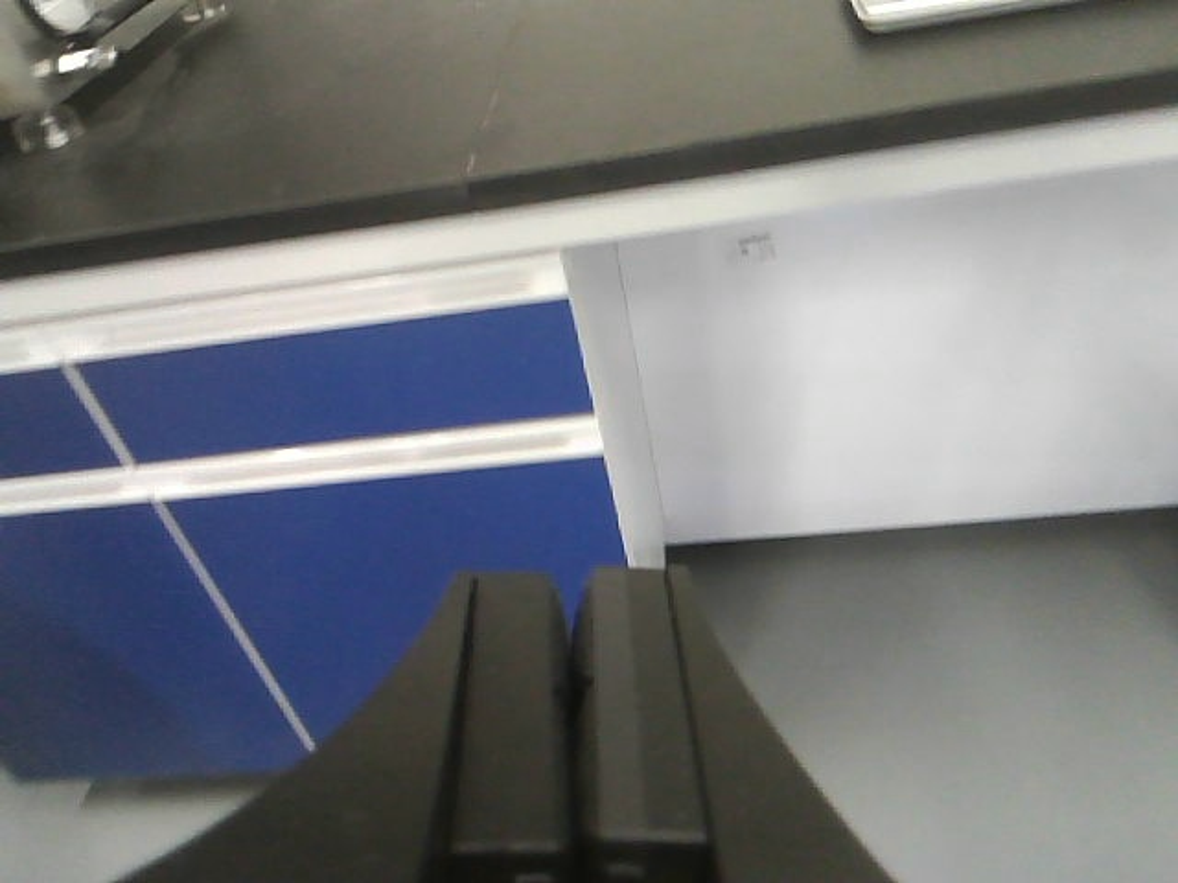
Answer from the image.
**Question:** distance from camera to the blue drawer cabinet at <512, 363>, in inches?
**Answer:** about 26.5in

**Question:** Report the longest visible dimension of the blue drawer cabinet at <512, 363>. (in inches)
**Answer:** about 15.0in

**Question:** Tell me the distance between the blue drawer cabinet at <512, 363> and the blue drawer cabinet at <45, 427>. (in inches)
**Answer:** about 15.5in

